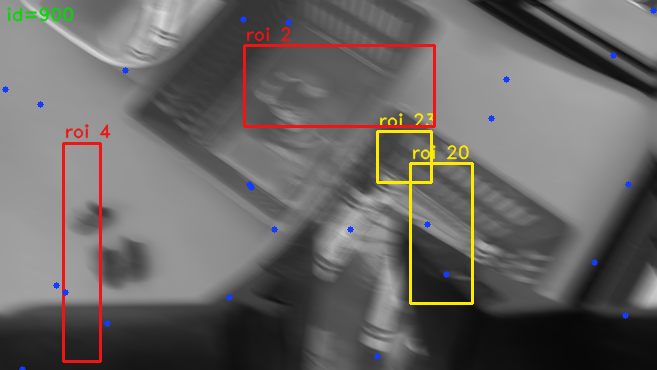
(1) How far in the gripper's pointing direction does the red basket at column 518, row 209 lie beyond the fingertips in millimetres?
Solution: I'd say 60 mm.
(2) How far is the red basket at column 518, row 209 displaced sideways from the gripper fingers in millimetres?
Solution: Approximately 88 mm right.
